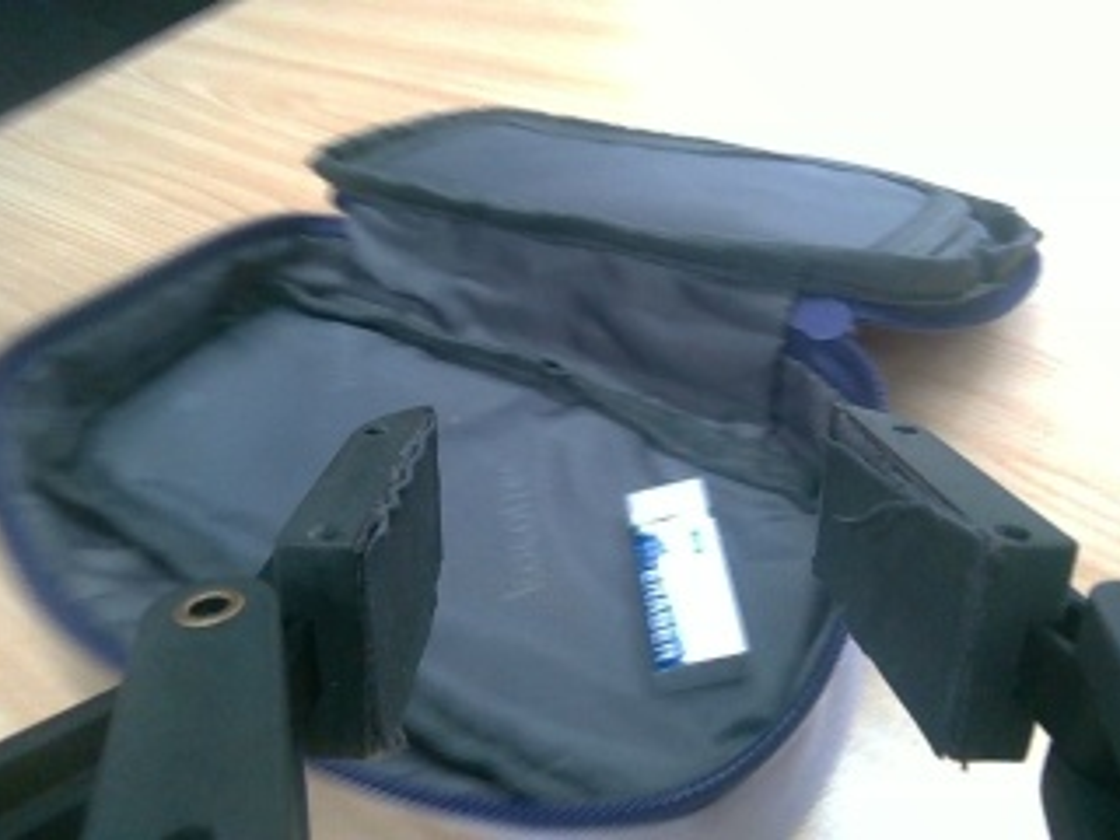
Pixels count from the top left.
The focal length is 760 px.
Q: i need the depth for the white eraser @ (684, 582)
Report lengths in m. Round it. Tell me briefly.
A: The z-distance from the camera to the white eraser @ (684, 582) is 0.15 m.
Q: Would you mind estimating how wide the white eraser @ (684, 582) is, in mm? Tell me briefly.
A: The white eraser @ (684, 582) measures 17 mm across.
